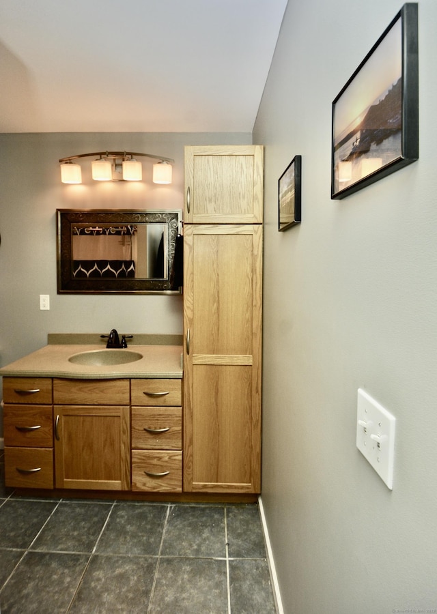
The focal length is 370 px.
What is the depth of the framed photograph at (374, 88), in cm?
61.3
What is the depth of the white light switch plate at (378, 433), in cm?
65.5
